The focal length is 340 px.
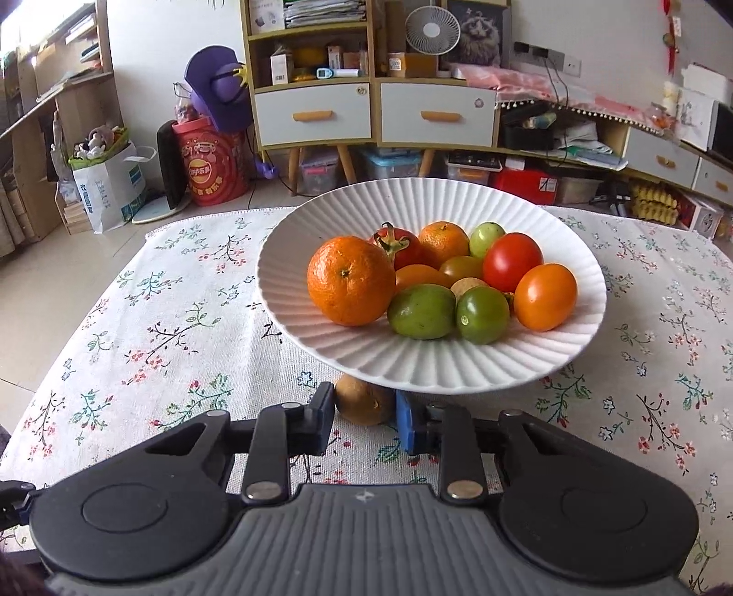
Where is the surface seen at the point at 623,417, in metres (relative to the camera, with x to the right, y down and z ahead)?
(0.144, 0.059, 0.141)

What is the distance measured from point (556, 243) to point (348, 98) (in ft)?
3.010

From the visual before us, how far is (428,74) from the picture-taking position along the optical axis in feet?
2.815

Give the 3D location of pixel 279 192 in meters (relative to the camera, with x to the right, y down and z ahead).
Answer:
(-0.305, -0.433, 1.163)

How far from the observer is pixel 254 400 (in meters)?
0.169

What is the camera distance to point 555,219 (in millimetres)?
215

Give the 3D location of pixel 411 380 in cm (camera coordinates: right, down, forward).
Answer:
(1.8, 2.6, 12.5)

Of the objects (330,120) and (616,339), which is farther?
(330,120)

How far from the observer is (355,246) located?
15.1 cm

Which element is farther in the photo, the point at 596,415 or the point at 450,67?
the point at 450,67

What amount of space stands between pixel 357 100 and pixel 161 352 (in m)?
0.962

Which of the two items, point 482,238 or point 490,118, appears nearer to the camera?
point 482,238

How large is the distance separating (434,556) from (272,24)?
117.5 centimetres

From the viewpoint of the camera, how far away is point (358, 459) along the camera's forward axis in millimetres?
145

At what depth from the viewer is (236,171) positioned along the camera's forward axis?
3.729 ft

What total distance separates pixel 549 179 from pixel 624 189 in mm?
331

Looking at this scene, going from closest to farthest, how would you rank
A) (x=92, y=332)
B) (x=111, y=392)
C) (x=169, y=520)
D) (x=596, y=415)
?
(x=169, y=520) < (x=596, y=415) < (x=111, y=392) < (x=92, y=332)

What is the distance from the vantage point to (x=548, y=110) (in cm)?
83.4

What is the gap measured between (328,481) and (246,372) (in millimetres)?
79

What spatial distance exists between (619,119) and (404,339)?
1.285 metres

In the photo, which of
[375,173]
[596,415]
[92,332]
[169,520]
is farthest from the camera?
[375,173]

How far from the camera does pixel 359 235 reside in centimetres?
24.4

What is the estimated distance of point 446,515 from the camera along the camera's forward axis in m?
0.050
